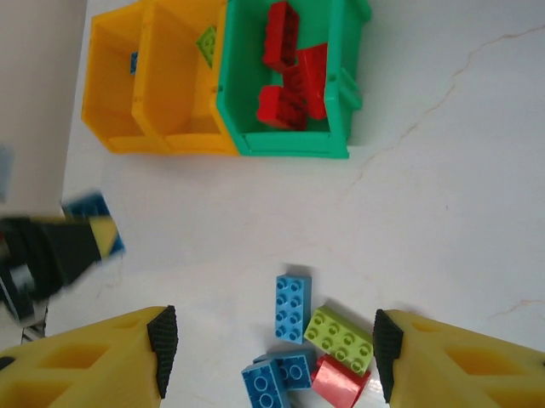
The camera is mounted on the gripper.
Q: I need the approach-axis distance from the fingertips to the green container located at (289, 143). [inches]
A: Approximately 10 inches
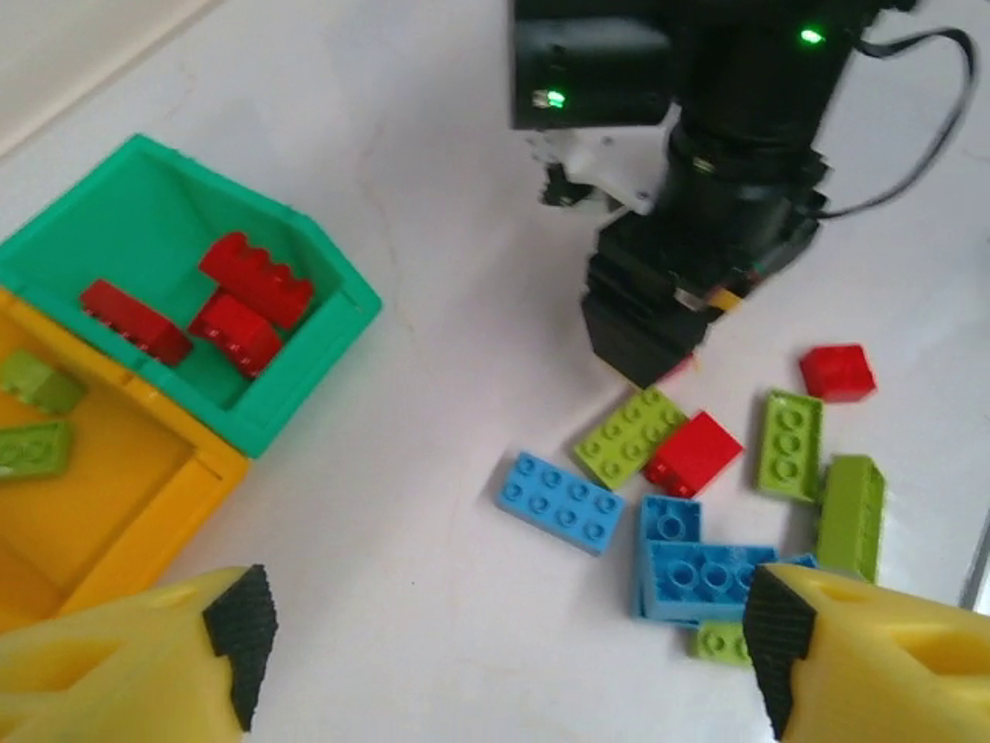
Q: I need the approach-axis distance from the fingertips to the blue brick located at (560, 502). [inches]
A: Approximately 8 inches
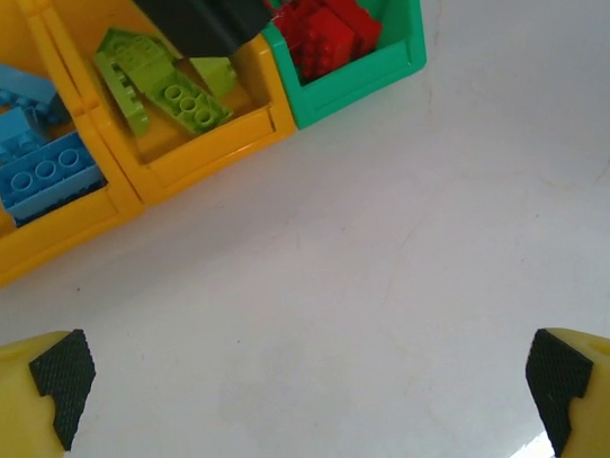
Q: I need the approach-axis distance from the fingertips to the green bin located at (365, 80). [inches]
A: Approximately 11 inches
